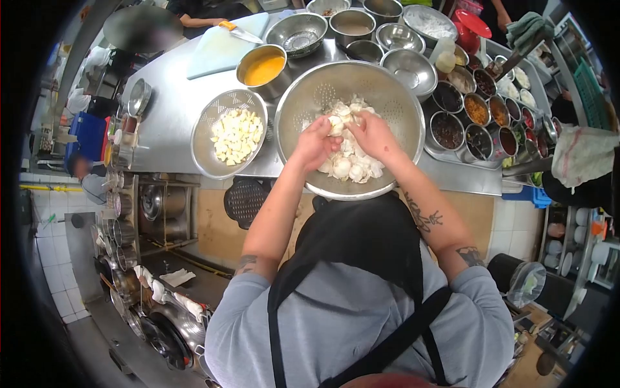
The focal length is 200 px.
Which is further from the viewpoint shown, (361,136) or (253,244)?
(361,136)

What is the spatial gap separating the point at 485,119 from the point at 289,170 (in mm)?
632

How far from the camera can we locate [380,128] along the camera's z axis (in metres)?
0.387

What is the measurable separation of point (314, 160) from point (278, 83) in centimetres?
33.7

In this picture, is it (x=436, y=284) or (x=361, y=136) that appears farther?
(x=361, y=136)

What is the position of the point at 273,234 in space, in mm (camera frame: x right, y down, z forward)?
(-101, 86, 384)

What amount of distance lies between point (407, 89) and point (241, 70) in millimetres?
513

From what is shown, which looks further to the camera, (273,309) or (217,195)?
(217,195)

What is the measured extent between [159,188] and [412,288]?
5.133ft

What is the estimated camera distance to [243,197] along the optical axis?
1024 mm

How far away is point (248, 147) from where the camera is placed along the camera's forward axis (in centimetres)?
60.4

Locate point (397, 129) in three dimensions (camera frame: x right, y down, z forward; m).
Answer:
(0.207, -0.174, 0.518)

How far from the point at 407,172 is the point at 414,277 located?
21.4cm

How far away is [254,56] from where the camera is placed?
508mm

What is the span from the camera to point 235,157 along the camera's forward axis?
0.605m

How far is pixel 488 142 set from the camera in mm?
450

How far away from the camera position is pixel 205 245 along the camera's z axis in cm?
150.7

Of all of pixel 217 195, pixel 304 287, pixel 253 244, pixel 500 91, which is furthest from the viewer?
pixel 217 195

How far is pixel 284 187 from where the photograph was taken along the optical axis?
40.2cm

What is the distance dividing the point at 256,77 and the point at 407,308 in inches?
27.96

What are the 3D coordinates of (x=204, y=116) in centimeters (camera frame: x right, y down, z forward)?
(-42.0, -26.3, 57.1)

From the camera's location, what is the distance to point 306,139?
39.8 cm

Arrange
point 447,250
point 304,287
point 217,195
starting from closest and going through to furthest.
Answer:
point 304,287 < point 447,250 < point 217,195
